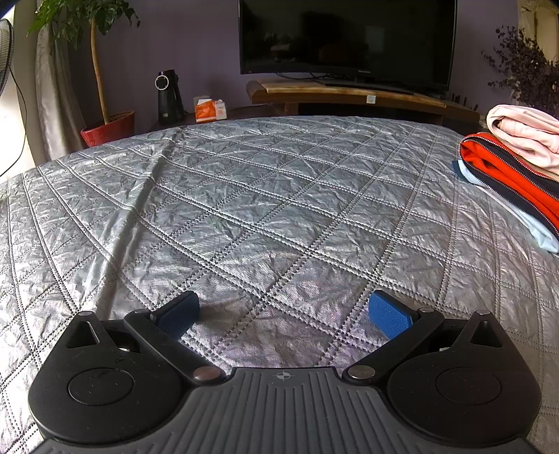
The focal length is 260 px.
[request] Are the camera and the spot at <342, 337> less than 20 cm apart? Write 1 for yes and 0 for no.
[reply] 1
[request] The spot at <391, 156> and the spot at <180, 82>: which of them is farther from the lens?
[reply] The spot at <180, 82>.
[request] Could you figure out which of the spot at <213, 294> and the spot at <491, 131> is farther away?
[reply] The spot at <491, 131>.
